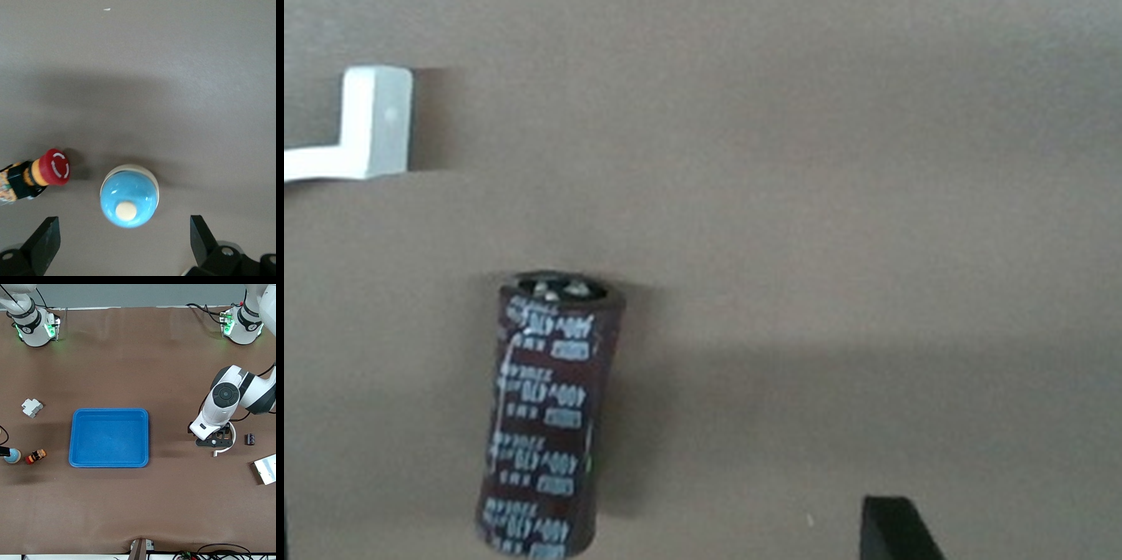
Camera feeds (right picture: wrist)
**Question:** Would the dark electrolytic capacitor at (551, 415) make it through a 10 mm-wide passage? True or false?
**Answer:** false

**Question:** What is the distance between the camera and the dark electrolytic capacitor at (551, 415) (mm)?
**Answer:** 218 mm

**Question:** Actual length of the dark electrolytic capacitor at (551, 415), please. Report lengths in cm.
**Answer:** 6.5 cm

